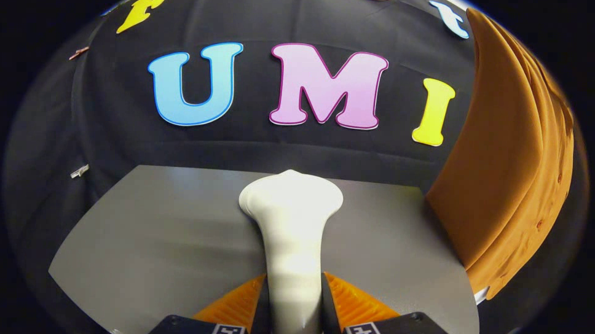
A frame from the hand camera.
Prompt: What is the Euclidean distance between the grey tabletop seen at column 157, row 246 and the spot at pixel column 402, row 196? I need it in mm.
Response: I get 325 millimeters.

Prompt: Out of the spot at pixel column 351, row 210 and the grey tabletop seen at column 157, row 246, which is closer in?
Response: The grey tabletop seen at column 157, row 246 is nearer the lens.

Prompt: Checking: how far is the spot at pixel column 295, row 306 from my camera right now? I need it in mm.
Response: 91 millimeters or so.

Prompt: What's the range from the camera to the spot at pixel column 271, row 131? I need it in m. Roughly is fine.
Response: The camera is 0.63 meters from the spot at pixel column 271, row 131.

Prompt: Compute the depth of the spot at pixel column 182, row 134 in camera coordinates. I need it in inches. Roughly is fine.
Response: The camera is 24 inches from the spot at pixel column 182, row 134.

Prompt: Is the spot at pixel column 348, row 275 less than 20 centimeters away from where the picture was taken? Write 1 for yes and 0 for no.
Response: 1

